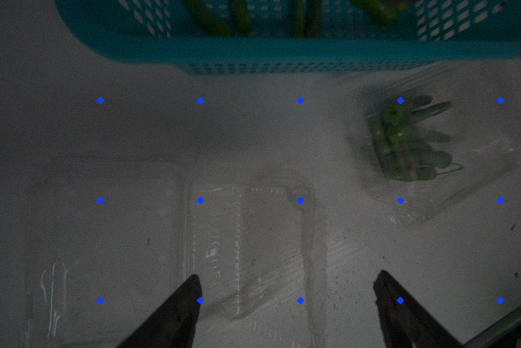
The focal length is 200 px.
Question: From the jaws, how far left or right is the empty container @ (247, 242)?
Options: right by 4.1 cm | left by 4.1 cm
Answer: left by 4.1 cm

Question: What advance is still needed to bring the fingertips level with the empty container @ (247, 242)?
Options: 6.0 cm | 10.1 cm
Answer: 10.1 cm

